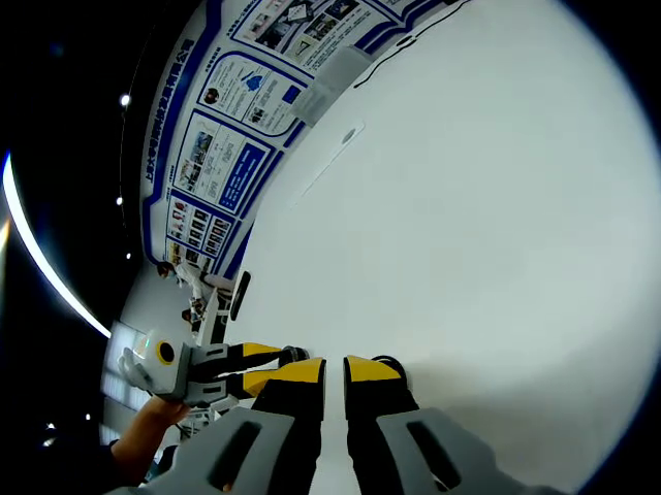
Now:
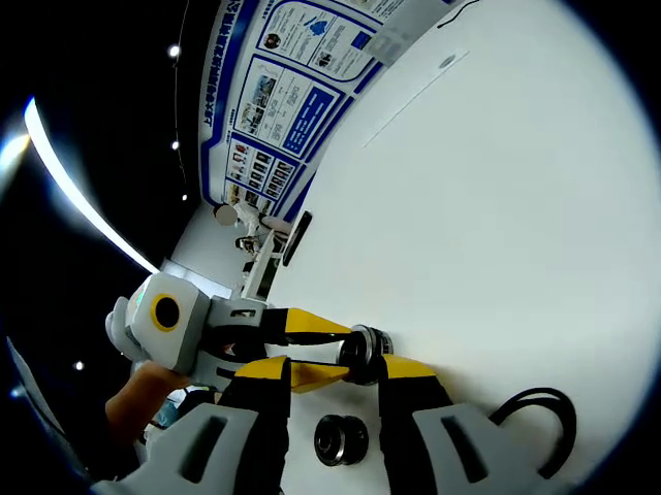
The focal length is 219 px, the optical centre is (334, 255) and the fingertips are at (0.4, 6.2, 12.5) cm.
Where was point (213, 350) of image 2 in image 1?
[200, 377]
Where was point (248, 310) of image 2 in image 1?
[218, 350]
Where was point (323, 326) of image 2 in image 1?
[268, 350]
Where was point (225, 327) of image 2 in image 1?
[203, 364]
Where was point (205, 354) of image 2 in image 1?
[192, 383]
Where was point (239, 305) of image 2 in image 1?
[210, 348]
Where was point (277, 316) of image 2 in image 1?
[237, 349]
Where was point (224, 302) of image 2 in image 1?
[199, 348]
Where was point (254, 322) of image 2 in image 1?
[223, 355]
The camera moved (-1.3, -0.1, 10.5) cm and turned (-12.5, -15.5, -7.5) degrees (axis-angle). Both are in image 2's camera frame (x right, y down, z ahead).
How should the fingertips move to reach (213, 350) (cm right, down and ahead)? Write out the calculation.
Match in image 1: (200, 377)
Lens distortion: too large to triangulate
Estimated depth: about 14.9 cm
Right of the camera: about -10.1 cm
Down from the camera: about 7.8 cm
Offset = (right, down, depth) - fingertips = (-10.1, 7.8, 14.9) - (0.4, 6.2, 12.5) = (-10.5, 1.6, 2.4) cm
Between the fingers? no
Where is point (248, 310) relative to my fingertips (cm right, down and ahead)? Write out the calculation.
Match in image 1: (218, 350)
Lens distortion: too large to triangulate
Estimated depth: about 16.4 cm
Right of the camera: about -7.0 cm
Down from the camera: about 4.5 cm
Offset = (right, down, depth) - fingertips = (-7.0, 4.5, 16.4) - (0.4, 6.2, 12.5) = (-7.4, -1.7, 3.9) cm
Between the fingers? no
